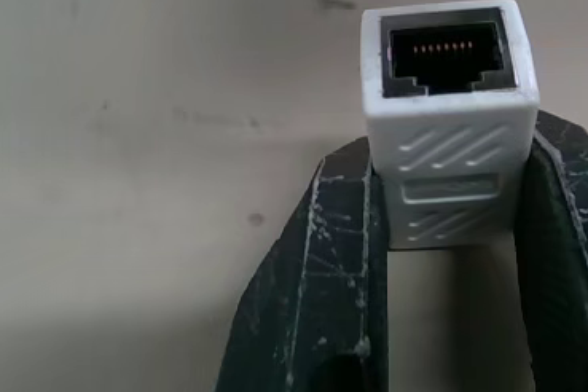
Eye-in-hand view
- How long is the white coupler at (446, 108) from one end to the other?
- 33 mm
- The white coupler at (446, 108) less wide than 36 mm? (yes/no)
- Yes
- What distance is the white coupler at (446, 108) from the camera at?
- 73 mm
